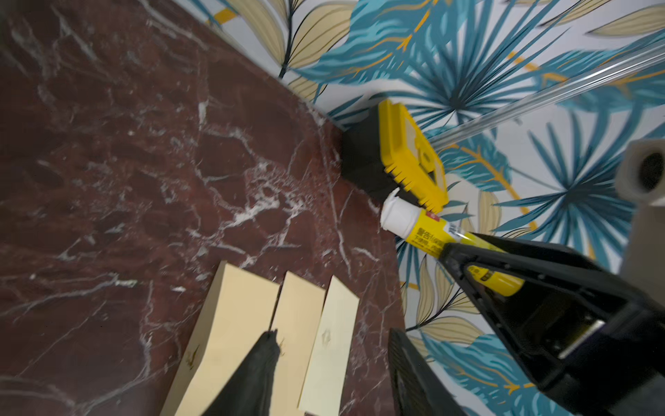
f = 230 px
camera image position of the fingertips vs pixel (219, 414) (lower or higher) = higher
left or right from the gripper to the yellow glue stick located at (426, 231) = right
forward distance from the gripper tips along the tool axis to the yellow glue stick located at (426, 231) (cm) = 7.0
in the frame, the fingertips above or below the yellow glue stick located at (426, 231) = below
